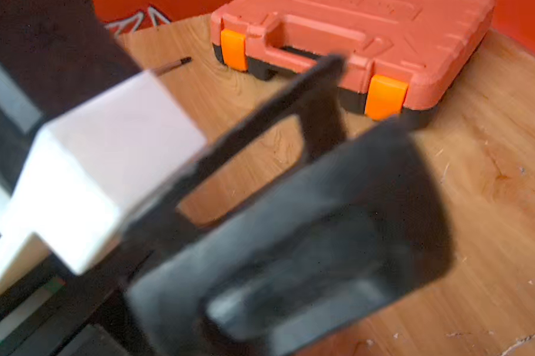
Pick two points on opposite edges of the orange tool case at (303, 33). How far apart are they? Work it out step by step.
Physical size ≈ 27.7 cm
Edge pixels: (211, 18), (465, 61)
Apparent size = √((465 − 211)² + (61 − 18)²) = 258 px
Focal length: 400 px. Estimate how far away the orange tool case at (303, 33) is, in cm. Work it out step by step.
Depth = focal length × physical size / apparent size = 400 × 27.7 / 258 = 42.9 cm
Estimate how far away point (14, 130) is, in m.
0.07
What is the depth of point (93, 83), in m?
0.08
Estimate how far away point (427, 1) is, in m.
0.43
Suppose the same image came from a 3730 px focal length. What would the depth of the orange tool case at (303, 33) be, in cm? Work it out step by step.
Depth = focal length × physical size / apparent size = 3730 × 27.7 / 258 = 400.5 cm
